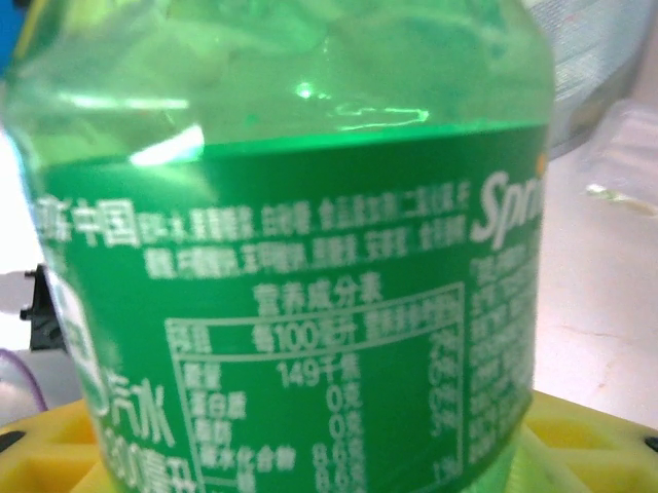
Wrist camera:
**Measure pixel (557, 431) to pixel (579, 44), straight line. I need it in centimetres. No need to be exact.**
25 cm

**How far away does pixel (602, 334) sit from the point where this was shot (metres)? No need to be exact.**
0.28 m

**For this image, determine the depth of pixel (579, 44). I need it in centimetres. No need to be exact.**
24 cm

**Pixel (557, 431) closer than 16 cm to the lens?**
yes

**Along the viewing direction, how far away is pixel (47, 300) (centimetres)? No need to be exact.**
39 cm

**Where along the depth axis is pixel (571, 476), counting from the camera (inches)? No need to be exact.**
2 in

